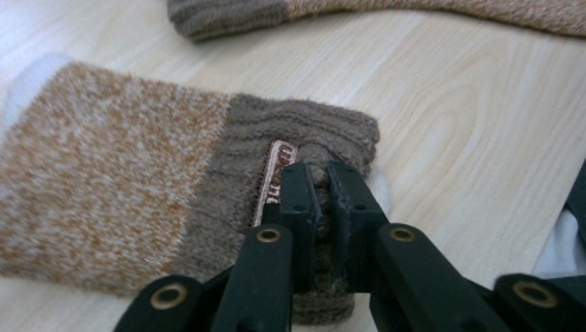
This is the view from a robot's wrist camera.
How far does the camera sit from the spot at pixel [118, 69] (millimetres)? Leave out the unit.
175
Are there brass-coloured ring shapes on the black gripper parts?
Yes, there are.
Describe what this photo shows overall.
A black gripper is at the cuff of a knitted item with a speckled brown and white body and a grey-brown ribbed end. Another similar knitted piece lies near the top of the view. Both rest on a pale wood-grain surface.
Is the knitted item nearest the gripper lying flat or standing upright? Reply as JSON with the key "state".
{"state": "lying flat"}
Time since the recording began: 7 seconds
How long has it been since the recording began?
7 seconds
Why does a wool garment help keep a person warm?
Its fibres trap pockets of air, which slow the loss of body heat.
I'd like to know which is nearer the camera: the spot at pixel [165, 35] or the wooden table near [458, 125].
wooden table near [458, 125]
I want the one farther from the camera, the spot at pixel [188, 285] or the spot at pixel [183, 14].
spot at pixel [183, 14]
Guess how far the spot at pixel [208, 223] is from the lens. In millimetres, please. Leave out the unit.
99
